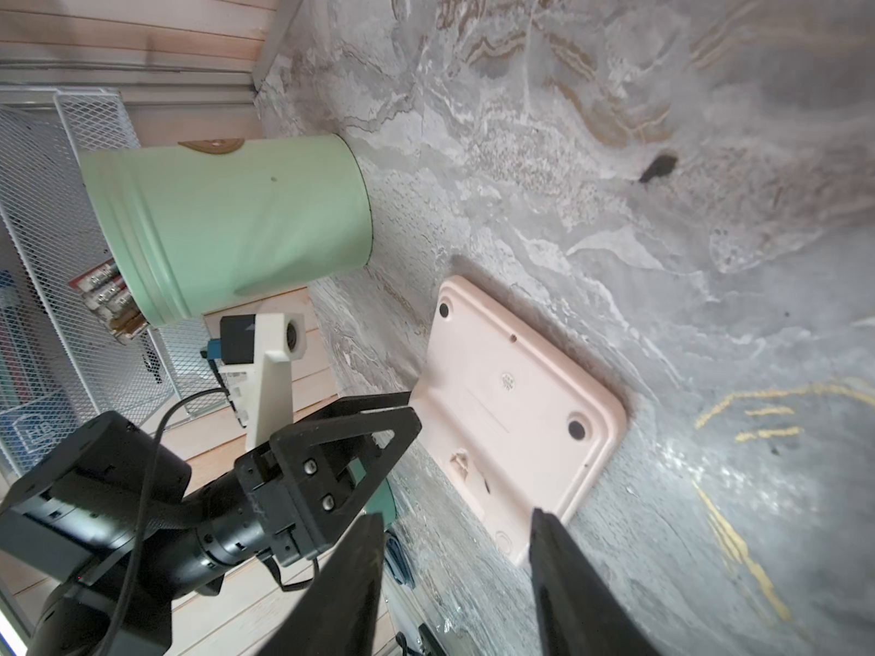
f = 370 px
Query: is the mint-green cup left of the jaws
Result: Yes.
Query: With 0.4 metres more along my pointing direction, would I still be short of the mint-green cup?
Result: No.
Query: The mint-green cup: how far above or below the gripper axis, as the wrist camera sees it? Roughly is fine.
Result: 0.04 metres up.
